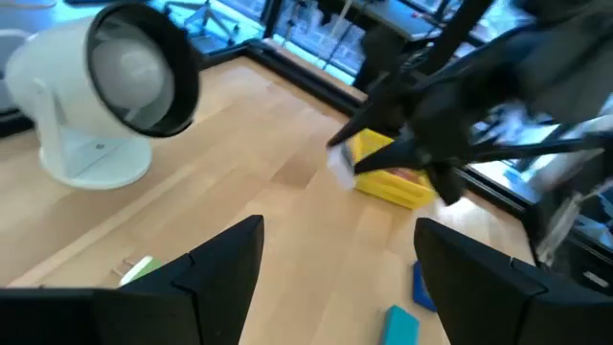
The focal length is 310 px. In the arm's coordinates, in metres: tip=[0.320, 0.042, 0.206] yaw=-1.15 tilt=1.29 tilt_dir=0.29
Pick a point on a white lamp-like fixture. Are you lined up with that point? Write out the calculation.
White lamp-like fixture: at (124, 54)
Going straight down, the gripper lands: below the picture
Gap right in the picture ≈ -0.152 m
Gap up in the picture ≈ 0.187 m
Picture right, in the arm's axes = (cos(yaw), sin(yaw)) = (cos(-1.15), sin(-1.15)) = (0.408, -0.913)
Picture up, in the arm's axes = (-sin(yaw), cos(yaw)) = (0.913, 0.408)
Move = gap right × picture right + gap up × picture up = -0.152 × (0.408, -0.913) + 0.187 × (0.913, 0.408) = (0.109, 0.215) m
New position = tip + move = (0.320, 0.042) + (0.109, 0.215) = (0.429, 0.257) m
Length of the move = √(0.109² + 0.215²) = 0.241 m
Lined up (within 0.02 m)? 0.241 ≥ 0.02, so no
